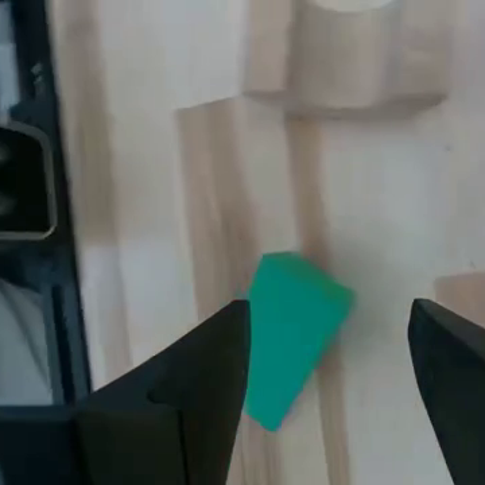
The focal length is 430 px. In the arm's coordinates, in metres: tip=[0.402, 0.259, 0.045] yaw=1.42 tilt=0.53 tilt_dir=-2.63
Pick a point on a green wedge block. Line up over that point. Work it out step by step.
Green wedge block: pixel (301, 302)
Going straight down, the gripper lands at: (346, 309)
Offset right in the picture ≈ -0.013 m
Offset up in the picture ≈ 0.002 m
Picture right, in the arm's axes = (cos(yaw), sin(yaw)) = (cos(1.42), sin(1.42)) = (0.150, 0.989)
Picture up, in the arm's axes = (-sin(yaw), cos(yaw)) = (-0.989, 0.150)
Move = offset right * picture right + offset up * picture up = -0.013 * (0.150, 0.989) + 0.002 * (-0.989, 0.150) = (-0.004, -0.013) m
Goal = tip + move = (0.402, 0.259) + (-0.004, -0.013) = (0.398, 0.246) m
Length of the move = sqrt((-0.004)^2 + (-0.013)^2) = 0.014 m
Lined up before moving (within 0.02 m)? 0.014 < 0.02, so yes
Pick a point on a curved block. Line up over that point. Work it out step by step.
Curved block: pixel (342, 61)
Going straight down, the gripper lands at: (346, 309)
Offset right in the picture ≈ 0.000 m
Offset up in the picture ≈ 0.072 m
Picture right, in the arm's axes = (cos(yaw), sin(yaw)) = (cos(1.42), sin(1.42)) = (0.150, 0.989)
Picture up, in the arm's axes = (-sin(yaw), cos(yaw)) = (-0.989, 0.150)
Move = offset right * picture right + offset up * picture up = 0.000 * (0.150, 0.989) + 0.072 * (-0.989, 0.150) = (-0.071, 0.011) m
Goal = tip + move = (0.402, 0.259) + (-0.071, 0.011) = (0.331, 0.270) m
Length of the move = sqrt((-0.071)^2 + 0.011^2) = 0.072 m
Lined up before moving (within 0.02 m)? 0.072 >= 0.02, so no
